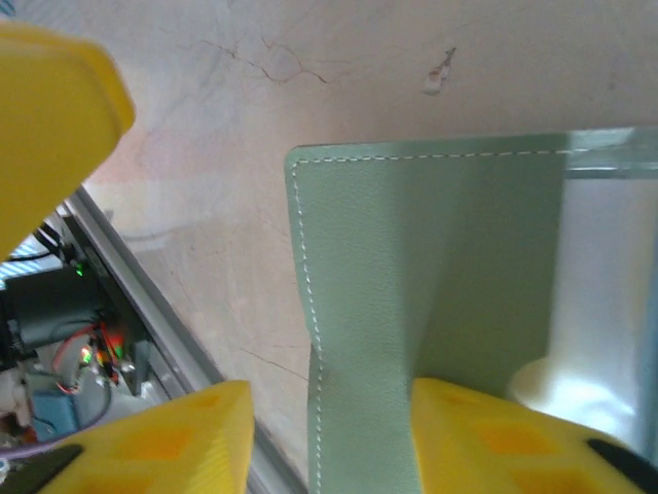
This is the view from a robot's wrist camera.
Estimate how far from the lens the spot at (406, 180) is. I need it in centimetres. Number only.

8.4

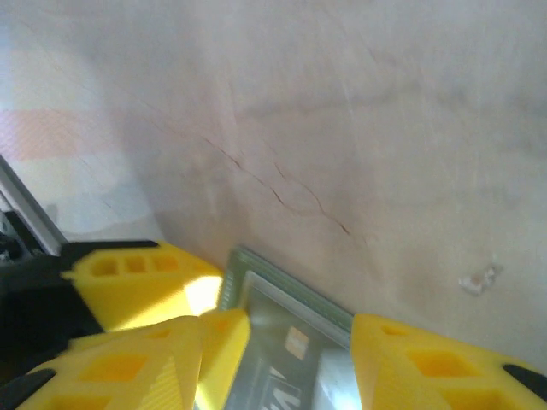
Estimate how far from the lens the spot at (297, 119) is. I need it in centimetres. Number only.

11.2

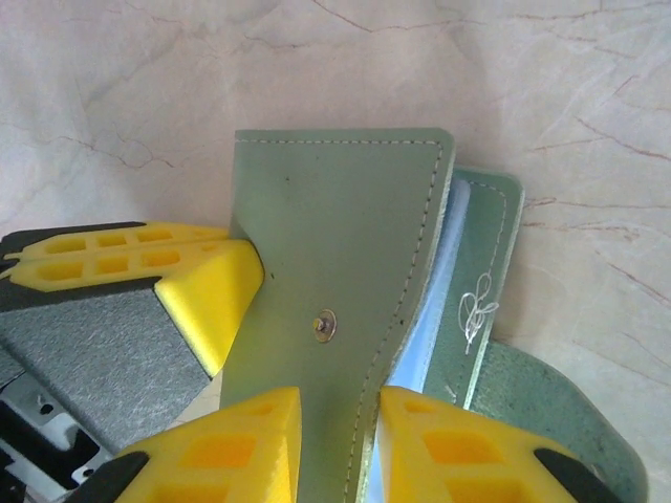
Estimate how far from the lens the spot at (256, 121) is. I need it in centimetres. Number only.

13.4

